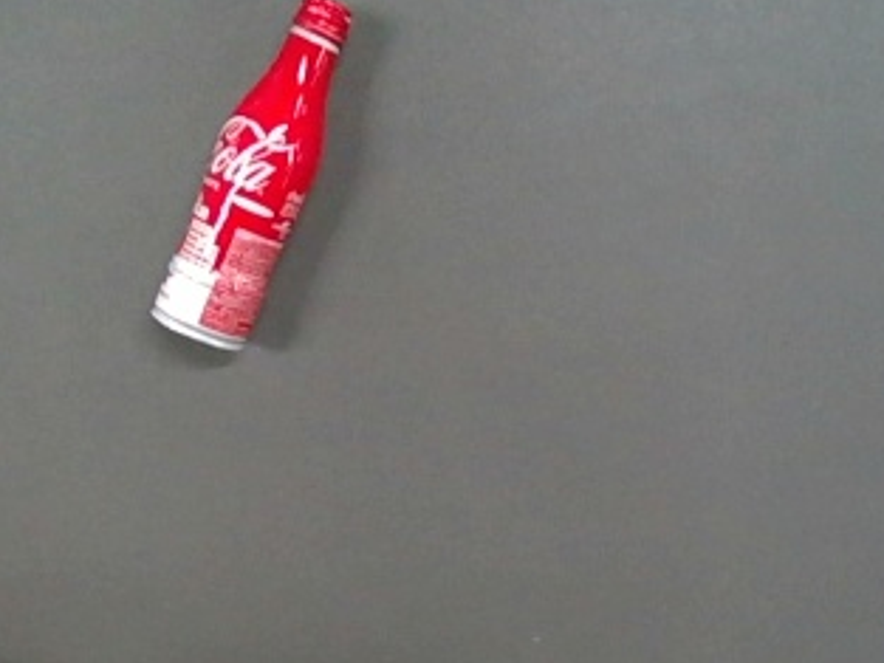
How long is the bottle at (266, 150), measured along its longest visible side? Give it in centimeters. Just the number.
19.1
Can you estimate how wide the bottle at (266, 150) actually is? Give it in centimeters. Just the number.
5.3
